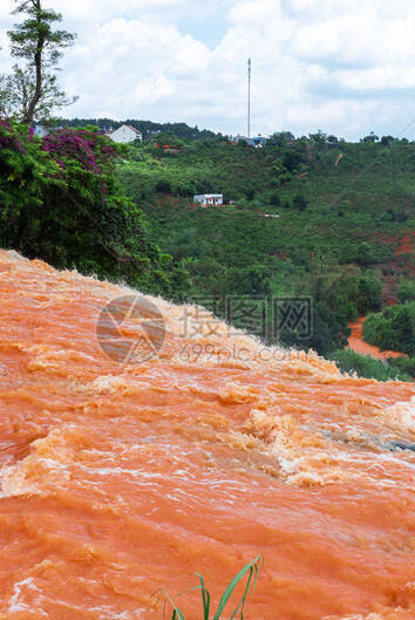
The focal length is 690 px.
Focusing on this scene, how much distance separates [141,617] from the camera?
2.34 meters

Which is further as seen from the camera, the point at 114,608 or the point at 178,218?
the point at 178,218

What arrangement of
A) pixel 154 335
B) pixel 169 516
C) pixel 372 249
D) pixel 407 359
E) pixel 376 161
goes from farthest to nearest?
pixel 376 161 > pixel 372 249 > pixel 407 359 > pixel 154 335 > pixel 169 516

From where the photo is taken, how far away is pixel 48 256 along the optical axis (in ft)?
51.5

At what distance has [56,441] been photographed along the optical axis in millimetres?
3751

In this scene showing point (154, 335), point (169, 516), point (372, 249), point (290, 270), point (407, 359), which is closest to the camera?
point (169, 516)

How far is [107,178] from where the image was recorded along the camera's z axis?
50.5 ft

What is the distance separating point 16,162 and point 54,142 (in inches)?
111

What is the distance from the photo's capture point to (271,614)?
2451 mm

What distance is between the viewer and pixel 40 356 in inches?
215

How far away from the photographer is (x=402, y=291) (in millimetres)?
26384

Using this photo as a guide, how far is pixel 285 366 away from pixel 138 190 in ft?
93.4

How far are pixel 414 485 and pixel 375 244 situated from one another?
1094 inches

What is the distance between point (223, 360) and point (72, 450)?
2600 mm

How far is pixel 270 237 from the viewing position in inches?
1158

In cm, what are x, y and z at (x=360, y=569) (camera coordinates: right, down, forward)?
(62, 105, 275)

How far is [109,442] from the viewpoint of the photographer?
3.88m

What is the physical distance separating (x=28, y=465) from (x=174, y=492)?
0.75m

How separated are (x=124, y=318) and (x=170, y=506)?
439 centimetres

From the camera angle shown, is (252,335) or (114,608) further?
(252,335)

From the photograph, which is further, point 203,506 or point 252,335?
point 252,335

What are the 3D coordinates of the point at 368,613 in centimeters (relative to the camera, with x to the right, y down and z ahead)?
(59, 110, 246)

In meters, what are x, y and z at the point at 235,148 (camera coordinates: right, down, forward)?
(1.73, -10.11, 43.31)
